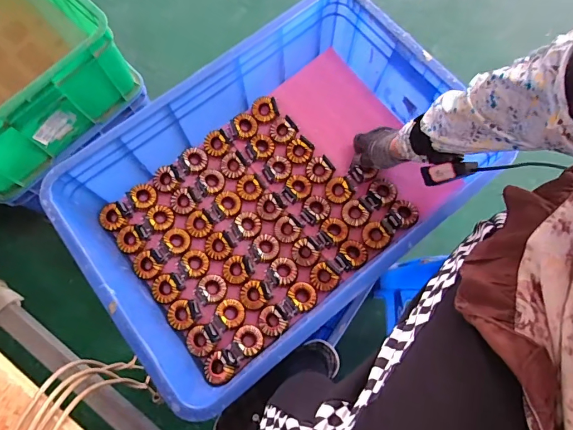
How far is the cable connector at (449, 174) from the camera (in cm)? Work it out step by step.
Edge pixels: (422, 177), (479, 167)
Real span ~ 7.9 cm
Span in pixels = sqrt((479 - 422)**2 + (177 - 167)**2) = 58 px
Focal length ~ 400 px
Depth = focal length * real span / span in pixels = 400 * 7.9 / 58 = 54.5 cm
